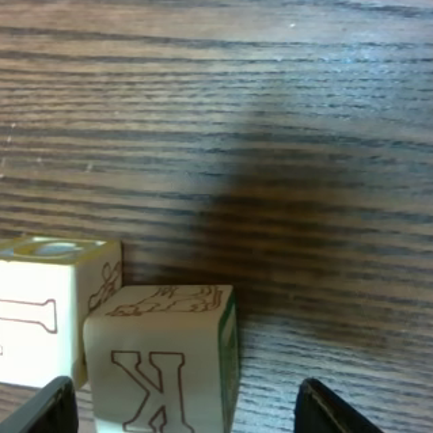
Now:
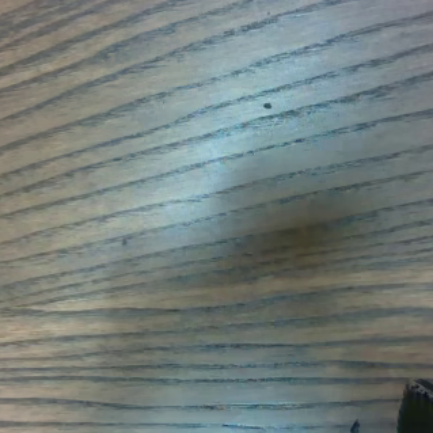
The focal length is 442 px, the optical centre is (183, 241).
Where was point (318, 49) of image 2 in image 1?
out of view
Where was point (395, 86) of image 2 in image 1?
out of view
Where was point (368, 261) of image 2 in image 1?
out of view
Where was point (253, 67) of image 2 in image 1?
out of view
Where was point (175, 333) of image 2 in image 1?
out of view
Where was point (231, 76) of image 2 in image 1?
out of view
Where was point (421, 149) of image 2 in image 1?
out of view
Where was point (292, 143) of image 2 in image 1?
out of view
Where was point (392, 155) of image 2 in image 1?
out of view
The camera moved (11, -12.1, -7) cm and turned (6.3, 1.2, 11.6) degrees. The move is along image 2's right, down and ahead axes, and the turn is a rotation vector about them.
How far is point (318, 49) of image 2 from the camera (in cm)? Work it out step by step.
Match in image 1: out of view, so can't triangulate
Estimated depth ≈ 13.6 cm
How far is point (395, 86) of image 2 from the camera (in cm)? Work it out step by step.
Match in image 1: out of view, so can't triangulate
Estimated depth ≈ 13.3 cm
